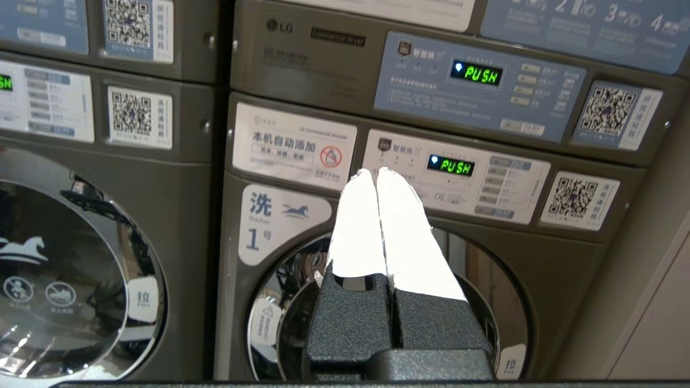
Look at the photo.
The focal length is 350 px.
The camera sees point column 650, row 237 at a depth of 59.5 centimeters.
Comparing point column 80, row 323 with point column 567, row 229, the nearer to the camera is point column 567, row 229.
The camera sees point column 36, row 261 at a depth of 65.4 centimeters.
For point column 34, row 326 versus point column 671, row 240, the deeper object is point column 34, row 326.
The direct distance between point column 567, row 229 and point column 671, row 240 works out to 15.8 centimeters.
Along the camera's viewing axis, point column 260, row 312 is 65.1 centimeters out.
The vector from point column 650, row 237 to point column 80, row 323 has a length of 106.6 centimeters.
